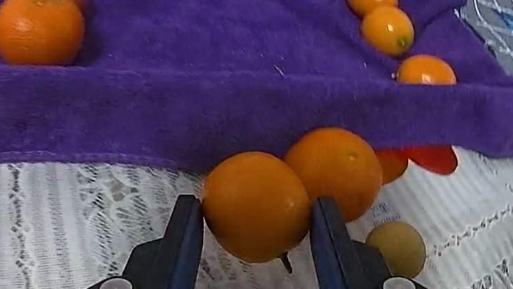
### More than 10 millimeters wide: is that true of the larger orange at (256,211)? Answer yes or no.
yes

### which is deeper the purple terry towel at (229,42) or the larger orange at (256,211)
the purple terry towel

